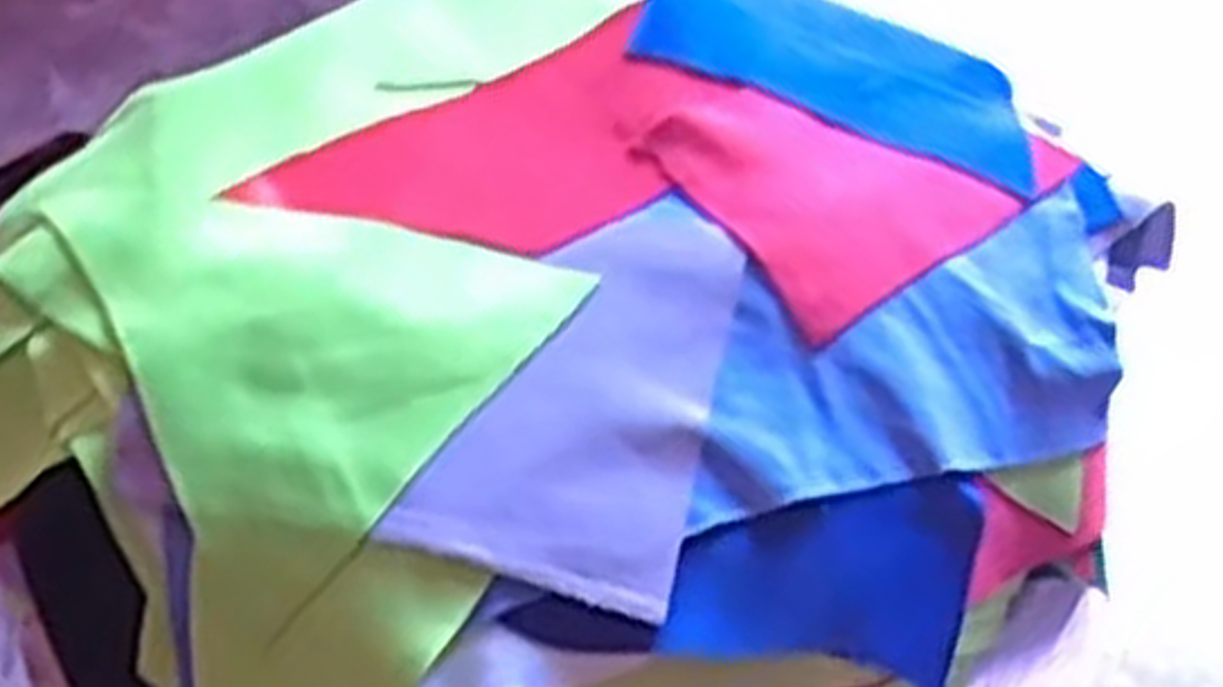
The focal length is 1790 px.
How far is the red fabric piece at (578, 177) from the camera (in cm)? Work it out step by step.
Edge pixels: (229, 192), (1019, 207)
True span ≈ 26.0 cm
Span in pixels = √((1019 − 229)² + (207 − 192)²) = 790 px
Distance from the camera = focal length × true span ÷ span in pixels = 1790 × 26.0 ÷ 790 = 58.9 cm
